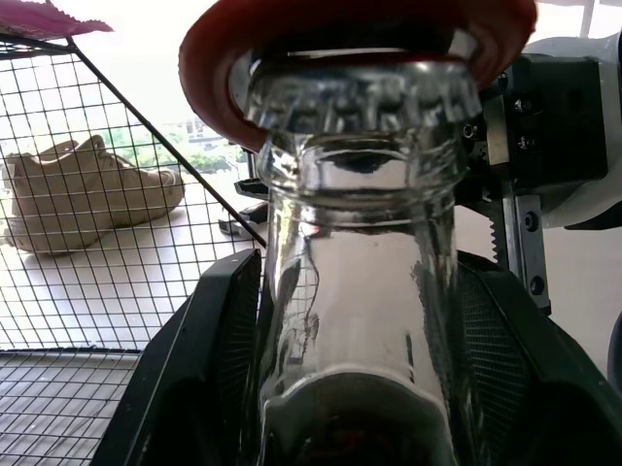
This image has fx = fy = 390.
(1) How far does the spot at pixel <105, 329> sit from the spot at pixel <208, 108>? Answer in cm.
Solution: 30.1 cm
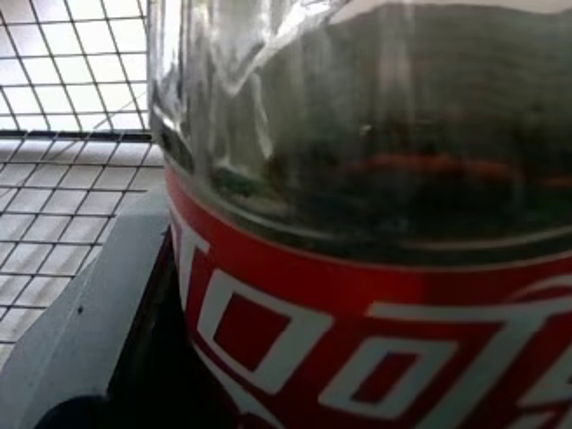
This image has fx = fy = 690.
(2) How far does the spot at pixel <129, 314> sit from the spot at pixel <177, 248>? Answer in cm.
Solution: 0.7 cm
